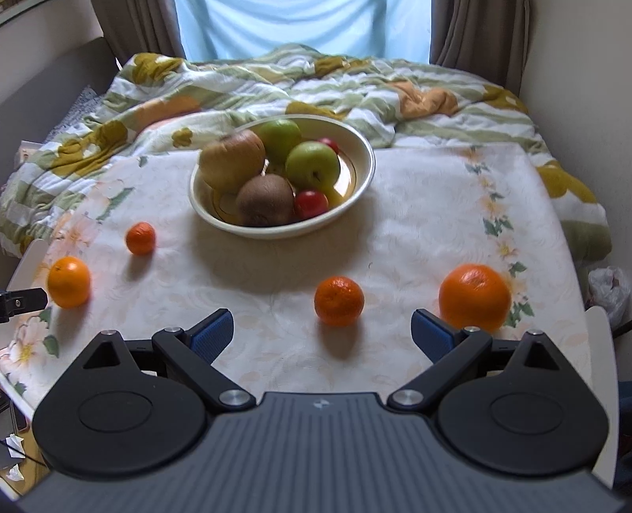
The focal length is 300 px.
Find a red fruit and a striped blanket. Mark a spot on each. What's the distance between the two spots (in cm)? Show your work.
Red fruit: pixel (310, 203), depth ≈ 25.6 cm
Striped blanket: pixel (163, 104), depth ≈ 78.5 cm
Gap in the image plane ≈ 65.1 cm
Depth gap = 78.5 - 25.6 = 52.9 cm
Total distance = sqrt(gap in the image plane^2 + depth gap^2) = sqrt(65.1^2 + 52.9^2) = 83.9 cm
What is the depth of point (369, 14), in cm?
108.2
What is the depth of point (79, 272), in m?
0.228
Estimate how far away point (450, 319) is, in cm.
19.6
